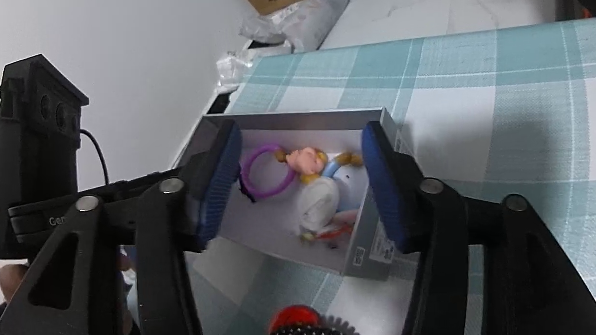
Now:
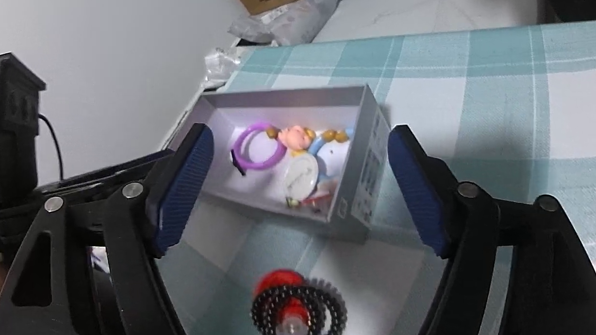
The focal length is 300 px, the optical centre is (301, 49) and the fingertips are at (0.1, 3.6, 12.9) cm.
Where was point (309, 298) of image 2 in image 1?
out of view
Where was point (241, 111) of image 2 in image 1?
[247, 131]
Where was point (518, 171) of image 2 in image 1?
[556, 195]
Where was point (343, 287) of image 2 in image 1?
[361, 326]
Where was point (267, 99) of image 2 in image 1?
[272, 121]
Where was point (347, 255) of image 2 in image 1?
[366, 292]
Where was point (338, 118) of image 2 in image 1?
[352, 140]
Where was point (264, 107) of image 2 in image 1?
[271, 128]
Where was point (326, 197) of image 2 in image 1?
[344, 231]
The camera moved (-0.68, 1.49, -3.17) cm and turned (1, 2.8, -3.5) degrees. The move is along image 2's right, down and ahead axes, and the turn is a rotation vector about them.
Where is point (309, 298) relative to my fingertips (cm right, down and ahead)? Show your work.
Match in image 1: out of view, so can't triangulate
Estimated depth ≈ 14.3 cm
Right of the camera ≈ 0.5 cm
Down from the camera ≈ 15.9 cm
From the fingertips = (right, down, depth) − fingertips = (0.5, 15.9, 14.3) − (0.1, 3.6, 12.9) = (0.4, 12.3, 1.4) cm
Would closing now pinch that exact spot? no
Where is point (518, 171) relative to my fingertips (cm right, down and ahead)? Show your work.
Match in image 1: (556, 195)
Lens distortion: too large to triangulate
Estimated depth ≈ 14.7 cm
Right of the camera ≈ 14.3 cm
Down from the camera ≈ 8.0 cm
From the fingertips = (right, down, depth) − fingertips = (14.3, 8.0, 14.7) − (0.1, 3.6, 12.9) = (14.2, 4.4, 1.8) cm
Would closing now pinch that exact spot? no
